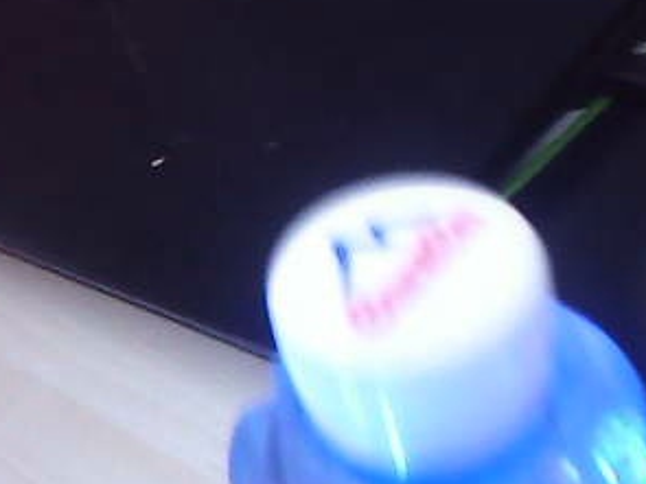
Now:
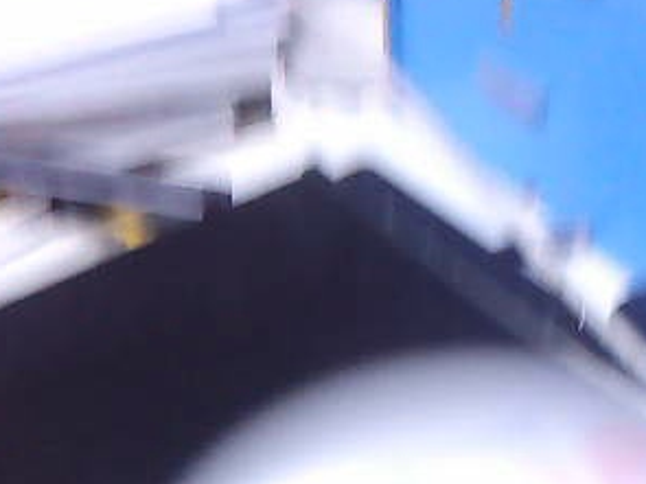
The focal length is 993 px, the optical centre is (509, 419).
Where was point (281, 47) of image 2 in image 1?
out of view
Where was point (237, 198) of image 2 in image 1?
out of view
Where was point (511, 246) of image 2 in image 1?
out of view
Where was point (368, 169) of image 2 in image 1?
out of view
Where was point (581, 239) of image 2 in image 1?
out of view
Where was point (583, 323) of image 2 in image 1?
out of view
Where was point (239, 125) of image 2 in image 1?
out of view
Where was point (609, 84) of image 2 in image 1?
out of view
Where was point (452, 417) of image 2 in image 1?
out of view
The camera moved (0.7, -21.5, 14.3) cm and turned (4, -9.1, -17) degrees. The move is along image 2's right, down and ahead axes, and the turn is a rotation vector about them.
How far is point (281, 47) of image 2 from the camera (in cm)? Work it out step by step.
In image 1: out of view, so can't triangulate
Estimated depth ~ 53.4 cm
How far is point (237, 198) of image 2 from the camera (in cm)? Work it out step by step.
In image 1: out of view, so can't triangulate
Estimated depth ~ 37.1 cm
